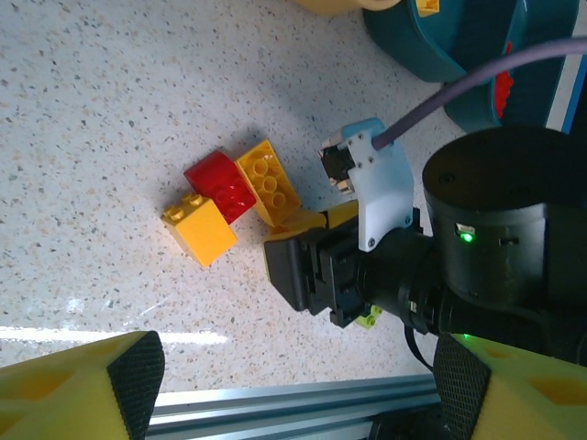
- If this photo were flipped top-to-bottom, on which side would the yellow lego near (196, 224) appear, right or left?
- left
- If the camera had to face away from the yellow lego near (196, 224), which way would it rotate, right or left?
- right
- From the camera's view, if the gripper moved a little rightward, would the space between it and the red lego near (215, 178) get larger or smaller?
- larger
